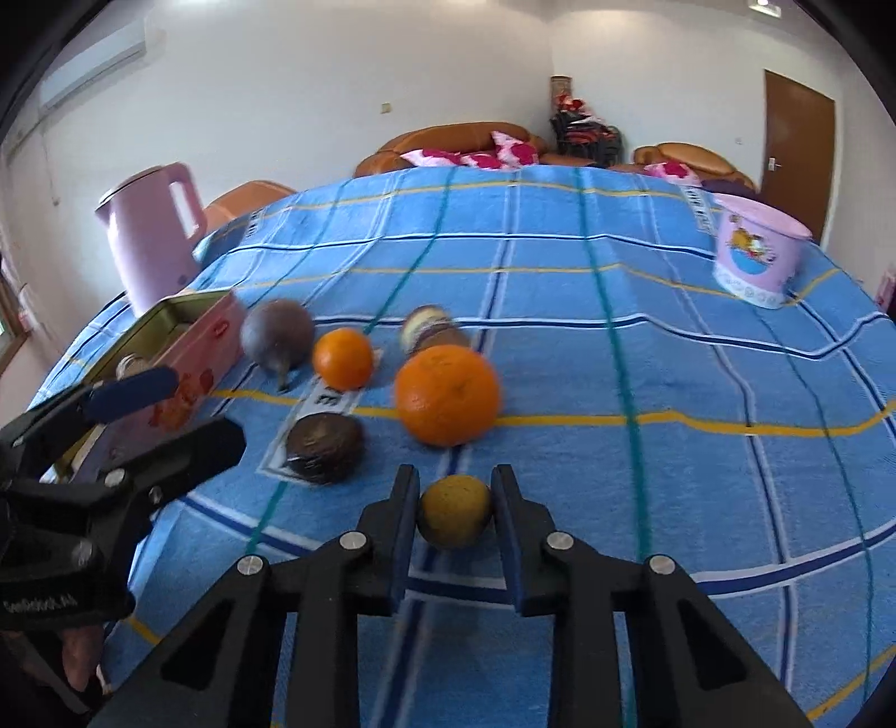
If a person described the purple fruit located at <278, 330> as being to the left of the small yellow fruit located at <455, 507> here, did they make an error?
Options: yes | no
no
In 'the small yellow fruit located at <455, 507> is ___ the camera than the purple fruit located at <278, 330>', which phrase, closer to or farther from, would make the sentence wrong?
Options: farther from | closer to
farther from
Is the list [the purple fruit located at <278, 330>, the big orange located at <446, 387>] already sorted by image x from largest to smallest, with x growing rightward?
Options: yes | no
no
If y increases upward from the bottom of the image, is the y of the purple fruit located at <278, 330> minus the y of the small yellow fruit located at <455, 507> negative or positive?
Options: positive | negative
positive
